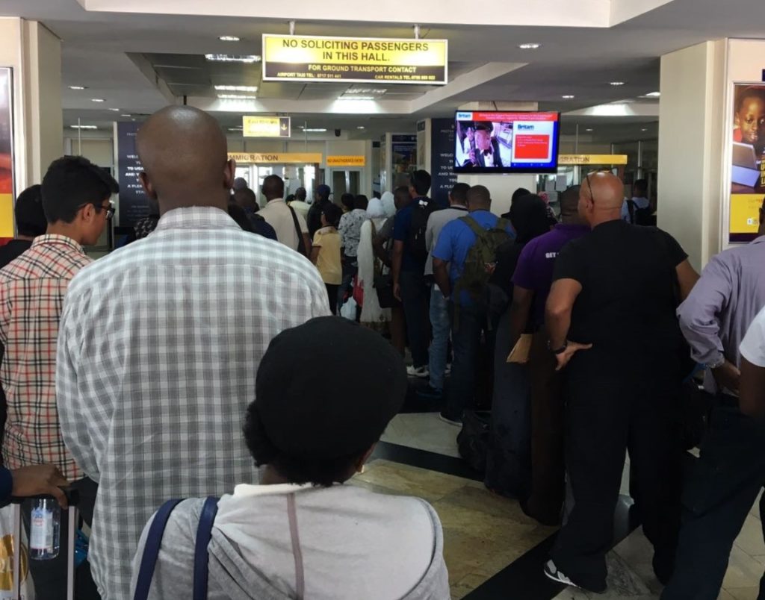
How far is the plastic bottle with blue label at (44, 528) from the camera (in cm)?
224.2
